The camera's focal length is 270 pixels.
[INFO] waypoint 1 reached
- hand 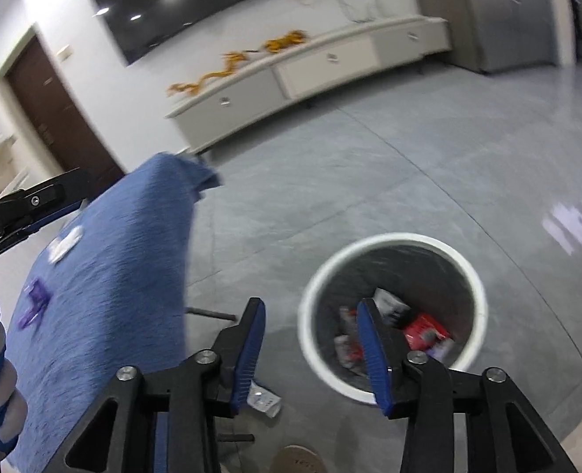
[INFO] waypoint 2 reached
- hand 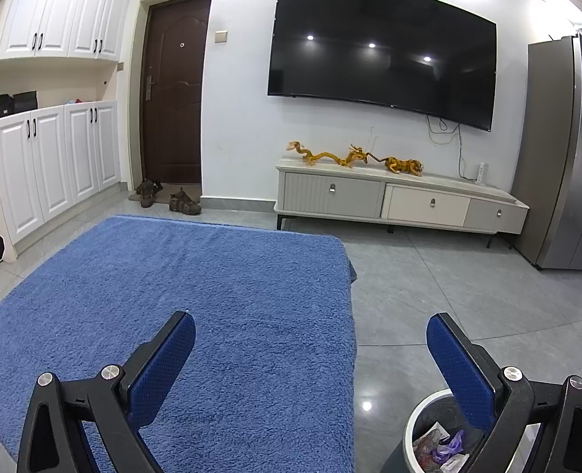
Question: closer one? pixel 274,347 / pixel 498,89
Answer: Pretty sure it's pixel 274,347.

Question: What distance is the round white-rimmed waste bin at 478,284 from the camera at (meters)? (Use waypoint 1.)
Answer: 0.279 metres or so.

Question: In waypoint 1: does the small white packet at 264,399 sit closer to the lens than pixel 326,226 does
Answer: yes

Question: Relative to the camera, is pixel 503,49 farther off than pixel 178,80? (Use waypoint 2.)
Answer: no

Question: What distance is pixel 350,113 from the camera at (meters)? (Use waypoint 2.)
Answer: I'd estimate 1.590 metres.

